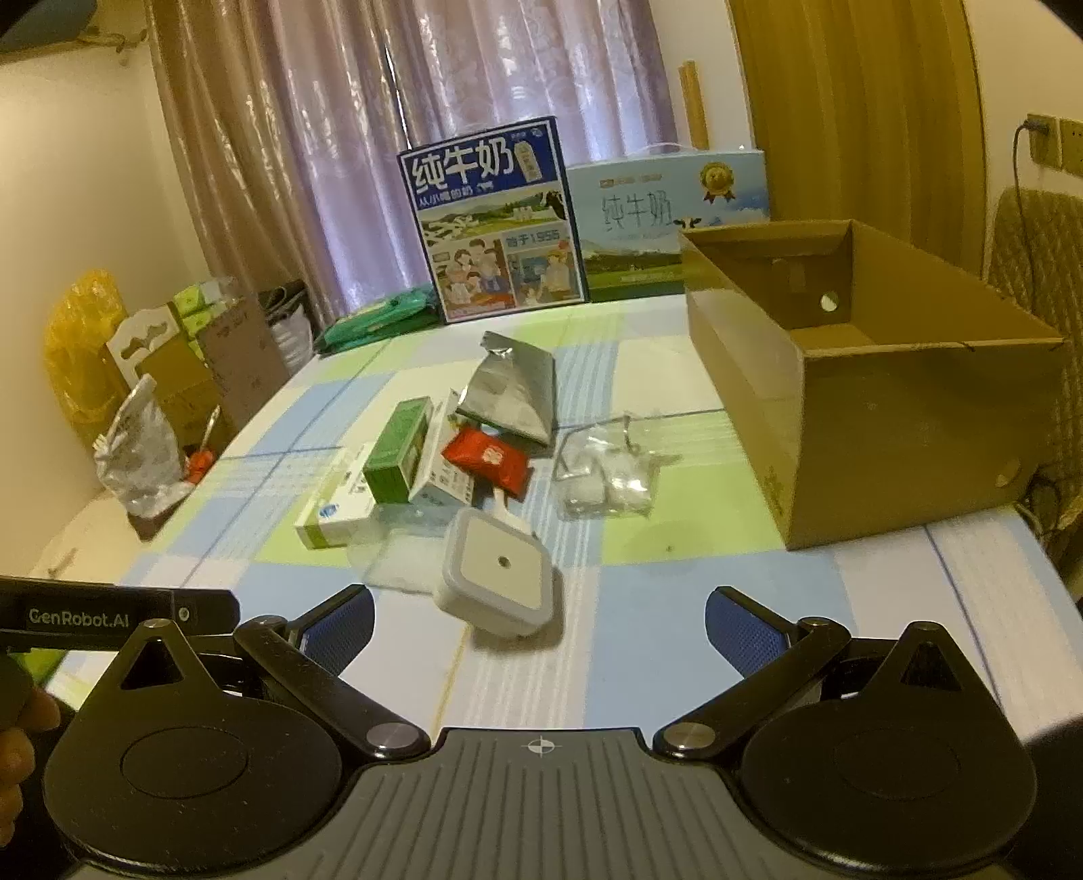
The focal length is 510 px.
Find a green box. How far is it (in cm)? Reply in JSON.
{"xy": [396, 453], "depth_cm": 36.4}
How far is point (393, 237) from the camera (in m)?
1.56
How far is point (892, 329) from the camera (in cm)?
42.2
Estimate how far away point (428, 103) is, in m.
1.28
